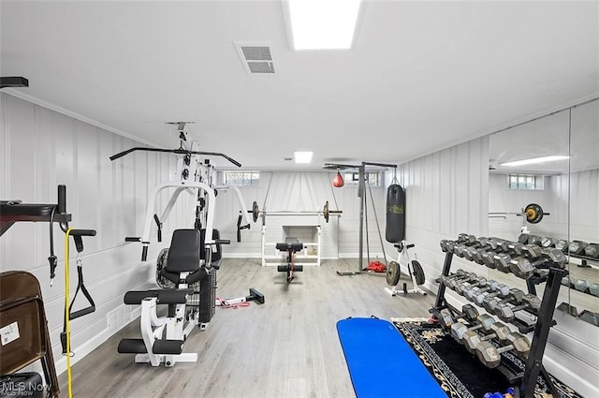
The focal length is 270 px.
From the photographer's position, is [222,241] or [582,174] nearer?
[582,174]

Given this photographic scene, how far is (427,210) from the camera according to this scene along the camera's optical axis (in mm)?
4613

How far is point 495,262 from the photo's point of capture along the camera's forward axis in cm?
240

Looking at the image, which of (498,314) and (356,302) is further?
(356,302)

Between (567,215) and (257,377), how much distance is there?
290cm

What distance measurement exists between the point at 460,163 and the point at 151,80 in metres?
3.63

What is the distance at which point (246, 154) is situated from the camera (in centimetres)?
464

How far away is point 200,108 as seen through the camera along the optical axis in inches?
91.1

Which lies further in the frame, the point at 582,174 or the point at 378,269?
the point at 378,269

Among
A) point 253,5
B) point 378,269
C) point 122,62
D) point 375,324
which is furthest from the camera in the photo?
point 378,269

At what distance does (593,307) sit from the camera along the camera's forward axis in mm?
2082

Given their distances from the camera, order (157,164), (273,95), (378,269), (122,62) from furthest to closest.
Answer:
(378,269) → (157,164) → (273,95) → (122,62)

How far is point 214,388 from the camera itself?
7.09ft

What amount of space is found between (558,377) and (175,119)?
3.99 metres

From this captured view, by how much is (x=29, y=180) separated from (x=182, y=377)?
6.45 feet

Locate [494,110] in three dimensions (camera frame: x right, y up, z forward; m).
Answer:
(1.66, 0.75, 2.34)

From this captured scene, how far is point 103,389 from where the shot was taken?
2.14 meters

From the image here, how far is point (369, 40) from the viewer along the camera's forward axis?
4.26 ft

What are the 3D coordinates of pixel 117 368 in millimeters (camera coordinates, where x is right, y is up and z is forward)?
(-1598, -1487, 2410)

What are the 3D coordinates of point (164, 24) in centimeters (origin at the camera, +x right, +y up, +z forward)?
(-59, 76, 119)

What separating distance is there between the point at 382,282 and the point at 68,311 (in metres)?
4.50

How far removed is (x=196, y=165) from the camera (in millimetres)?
2990

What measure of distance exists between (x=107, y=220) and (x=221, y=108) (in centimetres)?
180
